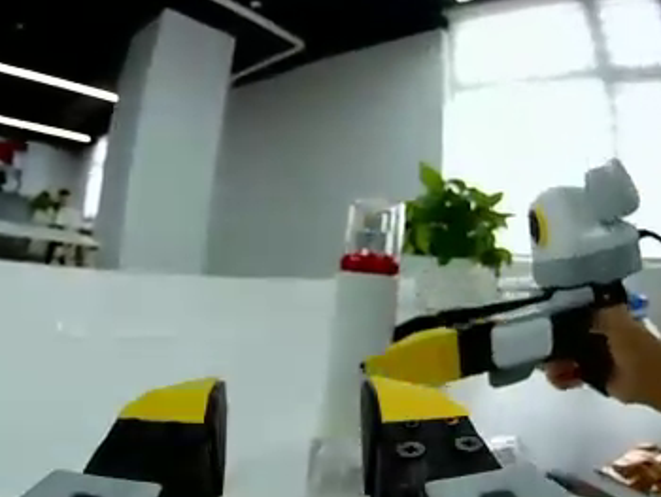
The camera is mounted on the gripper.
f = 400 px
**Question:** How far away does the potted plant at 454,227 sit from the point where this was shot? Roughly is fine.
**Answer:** 3 ft

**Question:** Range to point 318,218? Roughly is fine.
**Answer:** 10 ft

